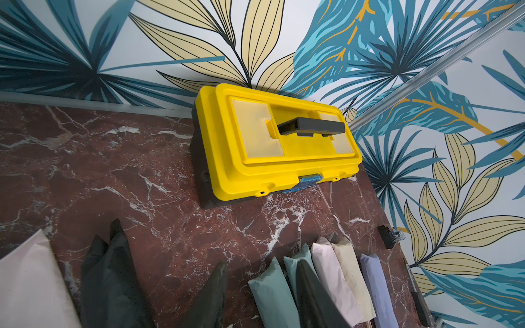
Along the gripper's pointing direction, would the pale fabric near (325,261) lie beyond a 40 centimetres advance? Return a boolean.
false
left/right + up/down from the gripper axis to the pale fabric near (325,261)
right: 14.8 centimetres; down: 29.7 centimetres
